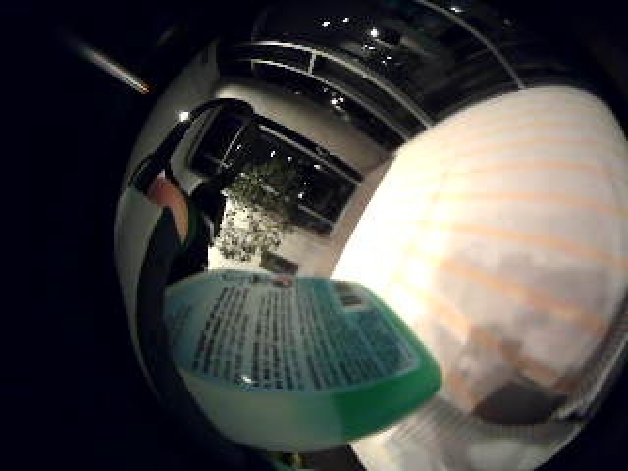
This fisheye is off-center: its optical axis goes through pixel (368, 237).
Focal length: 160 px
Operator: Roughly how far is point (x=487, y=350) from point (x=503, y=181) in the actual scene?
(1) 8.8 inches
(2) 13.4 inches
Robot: 1
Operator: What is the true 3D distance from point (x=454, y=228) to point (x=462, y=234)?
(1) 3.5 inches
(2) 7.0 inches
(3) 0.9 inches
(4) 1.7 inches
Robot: 3
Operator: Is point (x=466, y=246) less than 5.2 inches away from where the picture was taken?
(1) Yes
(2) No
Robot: 2
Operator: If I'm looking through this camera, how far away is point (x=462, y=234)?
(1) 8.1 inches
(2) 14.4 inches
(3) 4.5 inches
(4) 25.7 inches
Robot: 1
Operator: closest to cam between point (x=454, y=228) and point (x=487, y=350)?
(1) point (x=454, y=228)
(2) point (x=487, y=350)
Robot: 2
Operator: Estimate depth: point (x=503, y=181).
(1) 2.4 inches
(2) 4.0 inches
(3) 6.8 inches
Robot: 3
